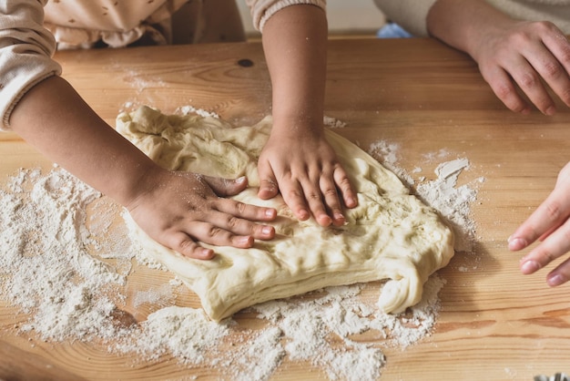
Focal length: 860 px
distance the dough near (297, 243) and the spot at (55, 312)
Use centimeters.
about 20.8 centimetres

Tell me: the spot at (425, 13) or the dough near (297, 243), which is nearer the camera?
the dough near (297, 243)

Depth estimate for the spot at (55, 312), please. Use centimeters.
about 70.7 centimetres

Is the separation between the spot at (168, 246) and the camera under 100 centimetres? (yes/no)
yes

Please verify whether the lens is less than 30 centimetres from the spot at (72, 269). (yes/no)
no

